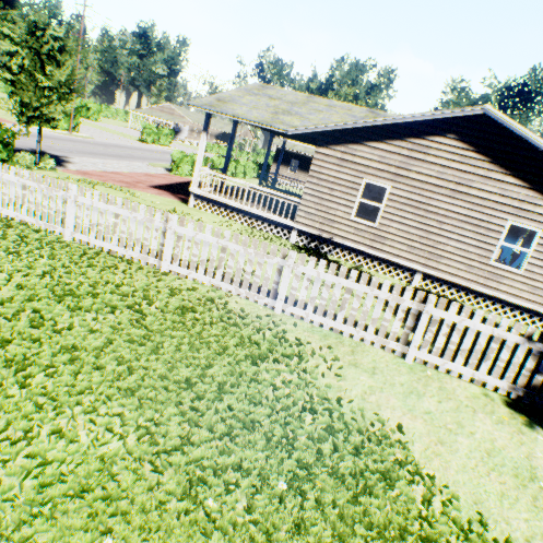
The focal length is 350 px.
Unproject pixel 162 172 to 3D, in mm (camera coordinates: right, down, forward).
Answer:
(-8649, -8029, 27616)

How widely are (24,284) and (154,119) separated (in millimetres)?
73991

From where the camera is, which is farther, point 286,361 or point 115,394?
point 286,361

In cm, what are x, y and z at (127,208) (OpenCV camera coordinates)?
(-290, -131, 710)

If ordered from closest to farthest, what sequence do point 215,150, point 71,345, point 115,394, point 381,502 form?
point 381,502 < point 115,394 < point 71,345 < point 215,150

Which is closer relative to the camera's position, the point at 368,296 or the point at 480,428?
the point at 480,428

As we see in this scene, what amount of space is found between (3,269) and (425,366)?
728cm

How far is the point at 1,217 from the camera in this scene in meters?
8.03

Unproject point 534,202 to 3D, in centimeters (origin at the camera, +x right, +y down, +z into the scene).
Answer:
(861, -227, 1093)

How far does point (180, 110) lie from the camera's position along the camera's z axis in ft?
223

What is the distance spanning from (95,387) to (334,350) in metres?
3.46

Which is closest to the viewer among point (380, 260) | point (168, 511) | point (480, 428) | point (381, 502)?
point (168, 511)

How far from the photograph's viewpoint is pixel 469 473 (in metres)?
4.03

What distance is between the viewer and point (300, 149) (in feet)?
122

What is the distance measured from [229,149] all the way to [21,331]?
14241mm

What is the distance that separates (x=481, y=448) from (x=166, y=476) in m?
3.78

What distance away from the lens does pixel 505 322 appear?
5.46 m

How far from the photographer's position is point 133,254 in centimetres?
728

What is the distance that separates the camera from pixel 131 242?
7.28 meters

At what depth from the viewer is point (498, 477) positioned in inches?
161

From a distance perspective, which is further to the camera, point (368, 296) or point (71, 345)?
point (368, 296)

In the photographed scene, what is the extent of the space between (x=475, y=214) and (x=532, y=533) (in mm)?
10301

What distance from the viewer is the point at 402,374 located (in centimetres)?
564
